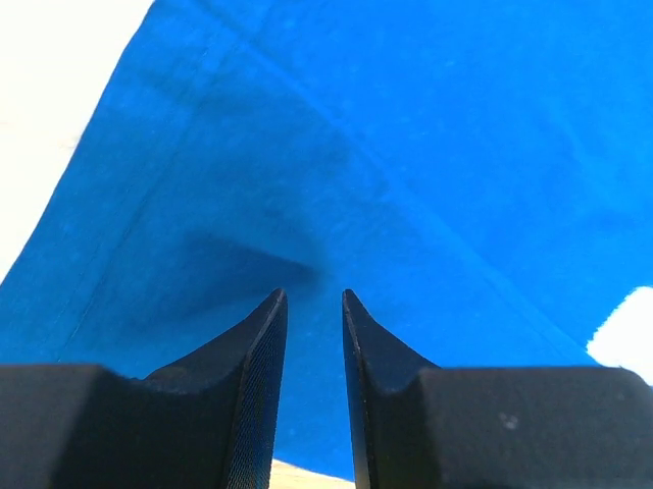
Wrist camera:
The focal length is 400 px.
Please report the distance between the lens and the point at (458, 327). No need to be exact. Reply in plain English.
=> From the viewpoint of this photo, the point at (458, 327) is 0.19 m away.
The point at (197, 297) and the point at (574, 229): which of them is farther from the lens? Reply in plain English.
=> From the camera's viewpoint, the farther of the point at (197, 297) and the point at (574, 229) is the point at (574, 229).
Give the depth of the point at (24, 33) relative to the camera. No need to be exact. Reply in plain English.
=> The distance from the camera to the point at (24, 33) is 0.12 m.
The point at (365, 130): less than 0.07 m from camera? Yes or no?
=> No.
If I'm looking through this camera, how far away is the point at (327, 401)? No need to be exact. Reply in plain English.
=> The camera sees the point at (327, 401) at a depth of 0.18 m.
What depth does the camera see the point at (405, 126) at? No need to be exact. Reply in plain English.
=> The photo places the point at (405, 126) at a depth of 0.16 m.
